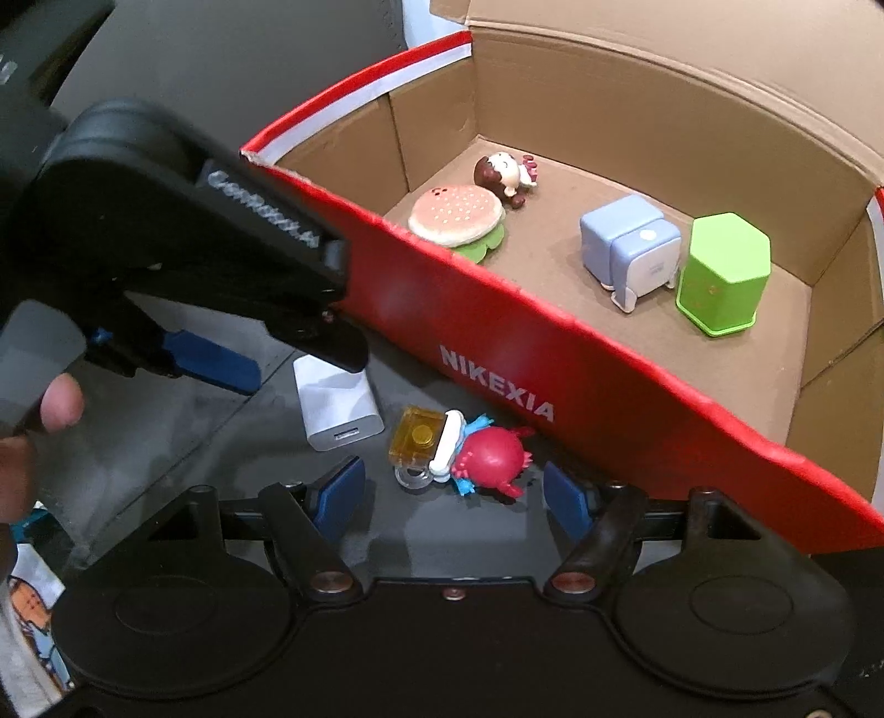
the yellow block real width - 20 millimetres
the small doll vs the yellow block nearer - the yellow block
